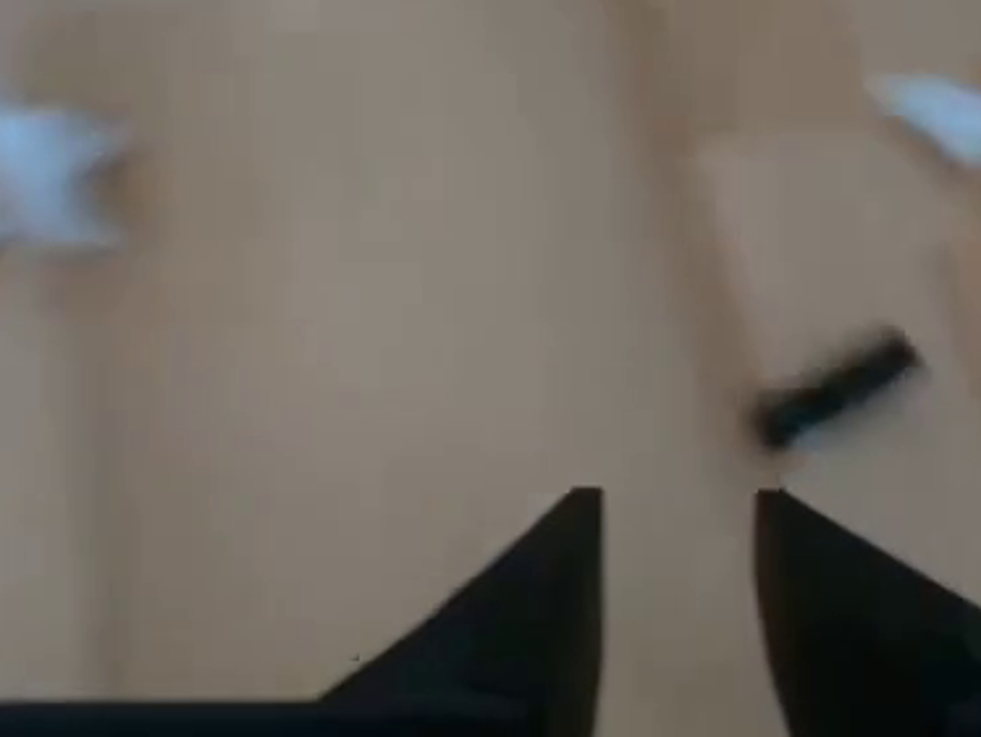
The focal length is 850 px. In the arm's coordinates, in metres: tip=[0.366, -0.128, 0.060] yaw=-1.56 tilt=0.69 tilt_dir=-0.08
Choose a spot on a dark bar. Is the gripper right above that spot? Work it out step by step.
Dark bar: at (832, 392)
Going straight down, the gripper lands at: (644, 586)
Error right in the picture ≈ 0.041 m
Error up in the picture ≈ 0.042 m
Picture right, in the arm's axes = (cos(yaw), sin(yaw)) = (cos(-1.56), sin(-1.56)) = (0.011, -1.000)
Picture up, in the arm's axes = (-sin(yaw), cos(yaw)) = (1.000, 0.011)
Move = error right × picture right + error up × picture up = 0.041 × (0.011, -1.000) + 0.042 × (1.000, 0.011) = (0.042, -0.041) m
New position = tip + move = (0.366, -0.128) + (0.042, -0.041) = (0.408, -0.169) m
Distance to move = √(0.042² + (-0.041)²) = 0.059 m
Lined up (within 0.02 m)? 0.059 ≥ 0.02, so no
